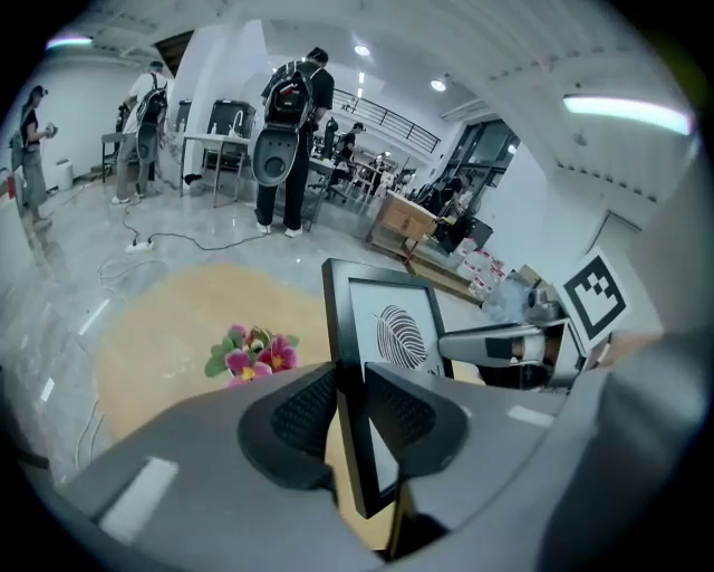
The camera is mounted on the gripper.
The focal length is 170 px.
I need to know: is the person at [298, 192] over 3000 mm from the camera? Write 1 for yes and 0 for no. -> 0
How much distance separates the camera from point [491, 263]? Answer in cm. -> 239.2
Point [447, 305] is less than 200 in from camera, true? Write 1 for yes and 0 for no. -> 1
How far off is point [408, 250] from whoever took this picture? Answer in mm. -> 2346
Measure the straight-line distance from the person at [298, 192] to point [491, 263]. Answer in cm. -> 308.0
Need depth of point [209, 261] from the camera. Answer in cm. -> 98.9
